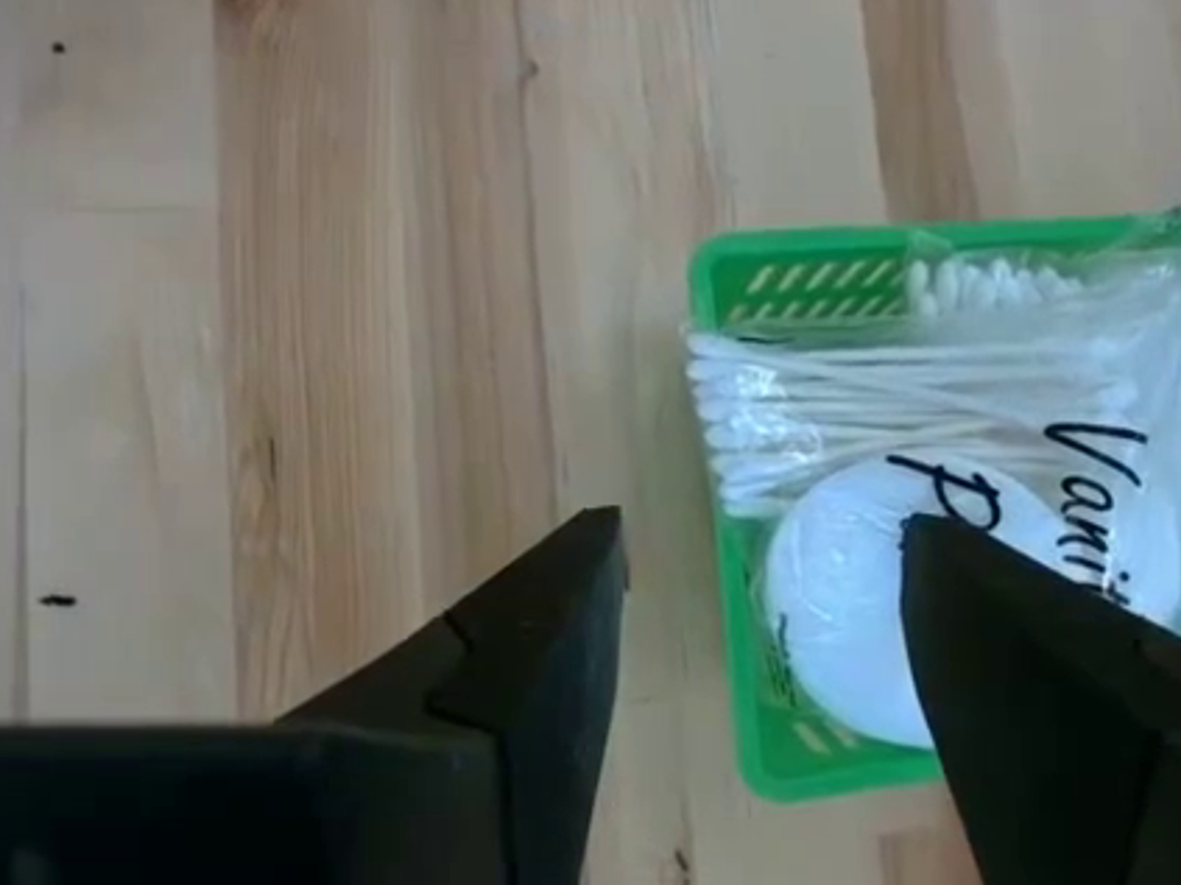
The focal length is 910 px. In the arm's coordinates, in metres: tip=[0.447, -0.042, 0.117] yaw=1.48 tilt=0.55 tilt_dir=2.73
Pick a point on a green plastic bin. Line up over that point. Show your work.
Green plastic bin: pixel (744, 716)
Where the gripper would land: (623, 533)
Error right in the picture ≈ 0.016 m
Error up in the picture ≈ -0.036 m
Picture right, in the arm's axes = (cos(yaw), sin(yaw)) = (cos(1.48), sin(1.48)) = (0.091, 0.996)
Picture up, in the arm's axes = (-sin(yaw), cos(yaw)) = (-0.996, 0.091)
Move = error right · picture right + error up · picture up = 0.016 · (0.091, 0.996) + (-0.036) · (-0.996, 0.091) = (0.037, 0.013) m
Target = tip + move = (0.447, -0.042) + (0.037, 0.013) = (0.484, -0.029) m
Distance to move = √(0.037² + 0.013²) = 0.039 m
Lined up before the move (within 0.02 m)? 0.039 ≥ 0.02, so no
